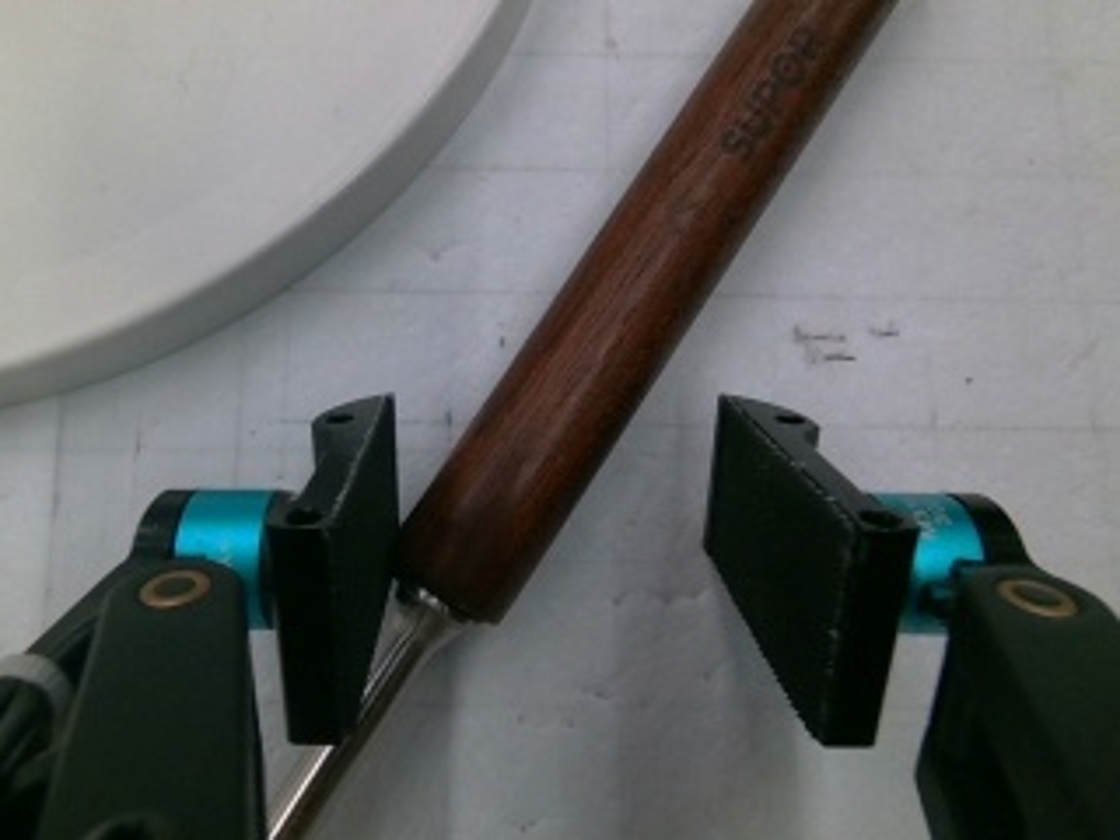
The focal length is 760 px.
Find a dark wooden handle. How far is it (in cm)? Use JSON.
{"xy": [635, 295], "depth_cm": 9.8}
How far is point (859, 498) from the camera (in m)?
0.070
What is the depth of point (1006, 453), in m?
0.112
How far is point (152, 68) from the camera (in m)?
0.108
